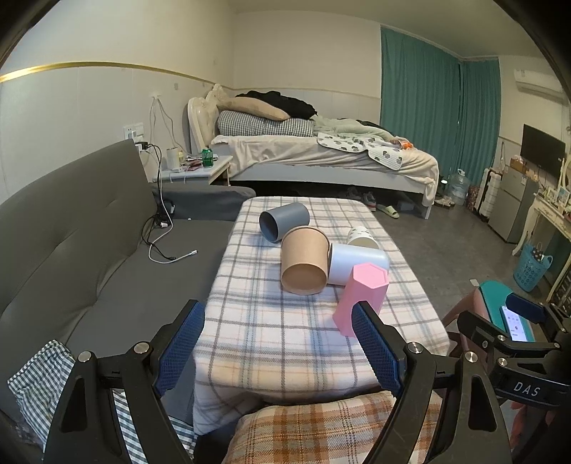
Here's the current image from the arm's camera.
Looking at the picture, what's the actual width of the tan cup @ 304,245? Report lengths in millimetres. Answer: ~73 millimeters
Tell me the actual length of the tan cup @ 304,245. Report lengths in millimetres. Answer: ~118 millimeters
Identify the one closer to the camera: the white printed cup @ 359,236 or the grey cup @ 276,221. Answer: The white printed cup
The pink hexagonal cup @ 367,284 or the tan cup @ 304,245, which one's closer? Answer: The pink hexagonal cup
